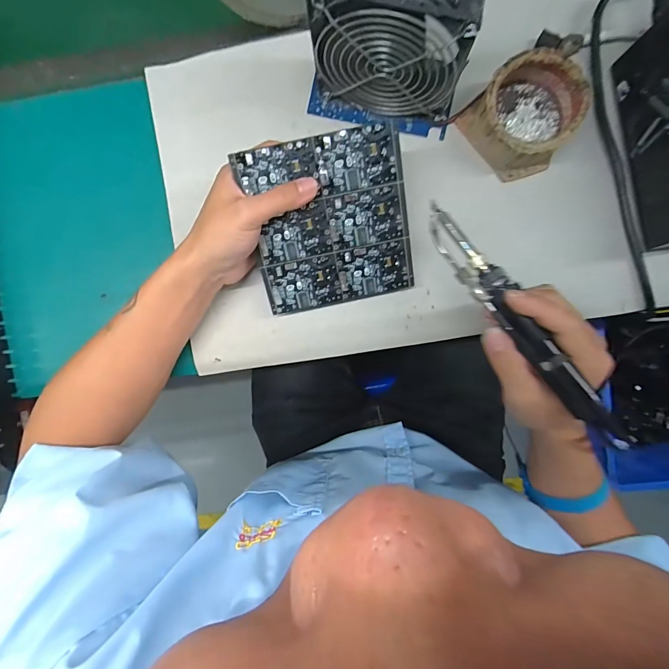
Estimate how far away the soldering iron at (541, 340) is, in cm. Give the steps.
Edge pixels: (431, 209), (627, 448)
True span across the view ~ 22.5 cm
Apparent span = sqrt((627 - 431)**2 + (448 - 209)**2) = 309 px
Focal length ~ 370 px
Distance from the camera = focal length * true span / apparent span = 370 * 22.5 / 309 = 26.9 cm
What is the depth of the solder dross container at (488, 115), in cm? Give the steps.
Edge pixels: (576, 63), (485, 162)
True span across the view ~ 12.2 cm
Apparent span = sqrt((576 - 485)**2 + (162 - 63)**2) = 134 px
Distance from the camera = focal length * true span / apparent span = 370 * 12.2 / 134 = 33.7 cm
